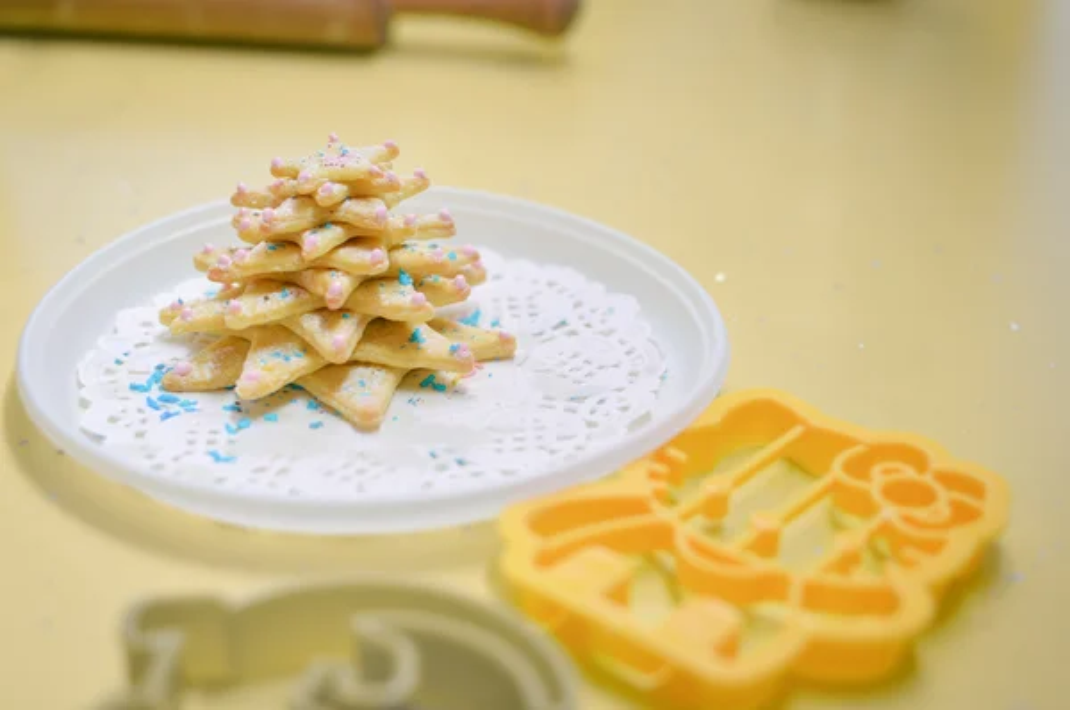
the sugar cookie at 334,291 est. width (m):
0.081
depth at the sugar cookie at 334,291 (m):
0.483
